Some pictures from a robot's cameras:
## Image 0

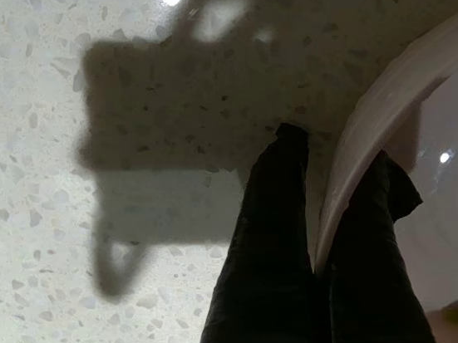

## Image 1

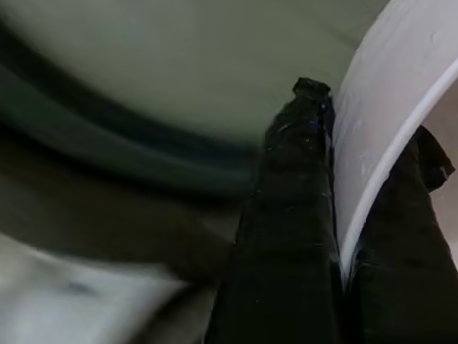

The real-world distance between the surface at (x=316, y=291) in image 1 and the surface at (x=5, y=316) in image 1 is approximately 0.373 m.
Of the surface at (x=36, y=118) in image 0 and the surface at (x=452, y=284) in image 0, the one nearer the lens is the surface at (x=36, y=118) in image 0.
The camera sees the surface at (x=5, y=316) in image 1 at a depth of 0.419 m.
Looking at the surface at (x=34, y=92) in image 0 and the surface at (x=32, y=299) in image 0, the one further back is the surface at (x=32, y=299) in image 0.
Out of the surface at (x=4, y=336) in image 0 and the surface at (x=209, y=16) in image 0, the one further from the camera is the surface at (x=4, y=336) in image 0.
